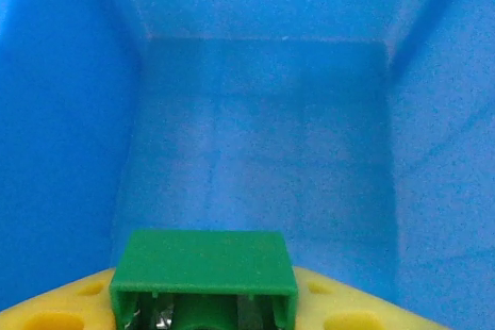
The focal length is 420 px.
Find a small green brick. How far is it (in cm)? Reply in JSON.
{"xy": [204, 275], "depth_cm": 6.9}
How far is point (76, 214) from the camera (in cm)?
16.0
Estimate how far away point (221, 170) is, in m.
0.20
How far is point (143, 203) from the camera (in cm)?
19.9
